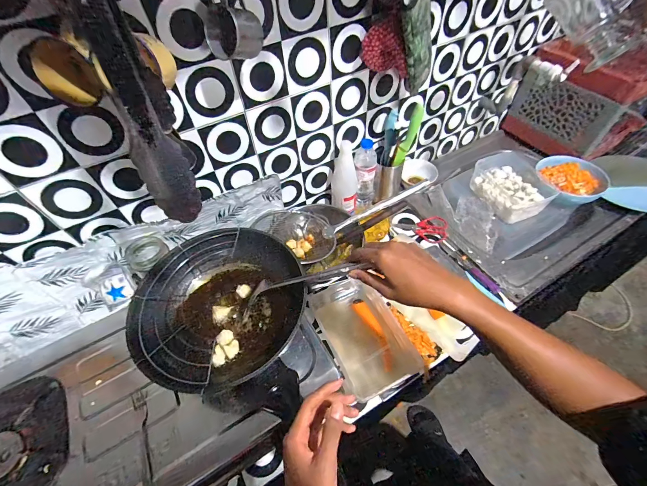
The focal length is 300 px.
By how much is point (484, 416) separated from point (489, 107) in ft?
4.088

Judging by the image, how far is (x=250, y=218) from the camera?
0.806 m

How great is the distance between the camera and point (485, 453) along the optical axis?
1.286 metres

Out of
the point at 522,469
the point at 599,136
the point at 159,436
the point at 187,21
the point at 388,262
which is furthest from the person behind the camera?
the point at 522,469

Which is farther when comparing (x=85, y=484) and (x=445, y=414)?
(x=445, y=414)

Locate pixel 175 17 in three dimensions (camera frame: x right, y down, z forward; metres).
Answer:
(-0.222, -0.340, 0.456)

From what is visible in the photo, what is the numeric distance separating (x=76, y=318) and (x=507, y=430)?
5.187 feet

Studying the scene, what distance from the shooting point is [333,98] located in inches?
27.26

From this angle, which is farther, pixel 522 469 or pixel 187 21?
pixel 522 469

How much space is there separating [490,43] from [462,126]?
25.0cm

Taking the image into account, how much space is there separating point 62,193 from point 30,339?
40.9cm

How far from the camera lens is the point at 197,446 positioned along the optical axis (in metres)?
0.538

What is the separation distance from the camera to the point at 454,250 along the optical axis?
852 mm

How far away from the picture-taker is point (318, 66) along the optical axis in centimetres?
61.9

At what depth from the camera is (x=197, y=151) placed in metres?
0.612

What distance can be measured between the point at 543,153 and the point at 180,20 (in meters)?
1.147

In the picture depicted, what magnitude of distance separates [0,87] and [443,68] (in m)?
0.893

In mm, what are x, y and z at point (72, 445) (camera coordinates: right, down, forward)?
(-427, 344, 515)

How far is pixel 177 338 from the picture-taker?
0.530 meters

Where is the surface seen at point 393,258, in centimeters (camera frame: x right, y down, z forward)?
(8.6, 2.0, 37.5)

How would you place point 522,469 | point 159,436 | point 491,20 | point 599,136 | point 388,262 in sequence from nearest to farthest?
point 388,262 → point 159,436 → point 491,20 → point 599,136 → point 522,469

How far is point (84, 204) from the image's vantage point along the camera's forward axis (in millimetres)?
577

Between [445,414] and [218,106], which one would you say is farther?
[445,414]
